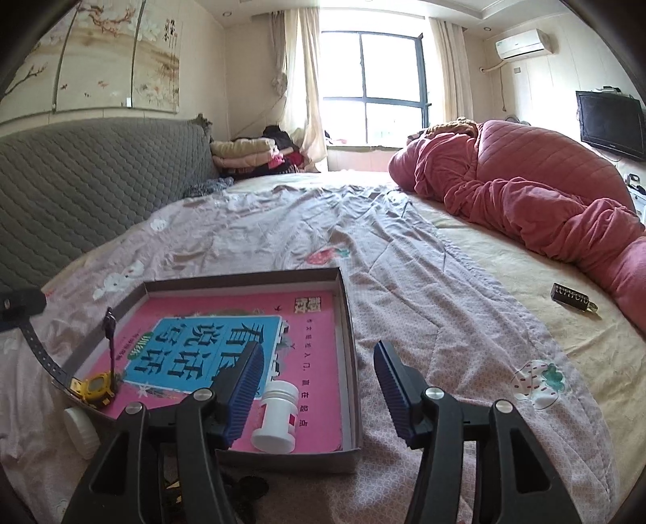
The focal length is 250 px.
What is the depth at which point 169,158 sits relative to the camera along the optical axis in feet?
3.60

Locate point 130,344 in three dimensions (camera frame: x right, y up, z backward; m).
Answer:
(-0.233, -0.076, -0.231)

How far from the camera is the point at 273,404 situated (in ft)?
0.47

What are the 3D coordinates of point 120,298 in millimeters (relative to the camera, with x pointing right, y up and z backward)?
(-338, -28, -317)

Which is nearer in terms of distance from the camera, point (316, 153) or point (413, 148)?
point (413, 148)

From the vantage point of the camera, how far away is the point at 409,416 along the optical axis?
68mm

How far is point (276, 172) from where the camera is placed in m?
1.78

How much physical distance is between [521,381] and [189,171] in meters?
1.71

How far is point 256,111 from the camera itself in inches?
87.62

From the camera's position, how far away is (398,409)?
0.252 ft

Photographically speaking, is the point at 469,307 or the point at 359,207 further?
the point at 359,207

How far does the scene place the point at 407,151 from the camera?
896 mm

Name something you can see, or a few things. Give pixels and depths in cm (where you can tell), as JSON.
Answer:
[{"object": "bundled quilt", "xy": [544, 193]}, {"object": "bed", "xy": [424, 290], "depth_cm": 30.4}, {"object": "book", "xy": [226, 343], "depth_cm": 23.5}, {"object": "small key fob", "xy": [571, 297]}, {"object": "shallow box", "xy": [343, 306]}, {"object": "small bottle", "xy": [277, 415], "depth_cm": 13.4}]

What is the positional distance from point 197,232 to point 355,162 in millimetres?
2512

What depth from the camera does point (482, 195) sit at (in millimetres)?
541

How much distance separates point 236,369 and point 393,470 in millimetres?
112

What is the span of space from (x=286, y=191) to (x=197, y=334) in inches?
30.96

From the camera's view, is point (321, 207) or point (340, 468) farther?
point (321, 207)
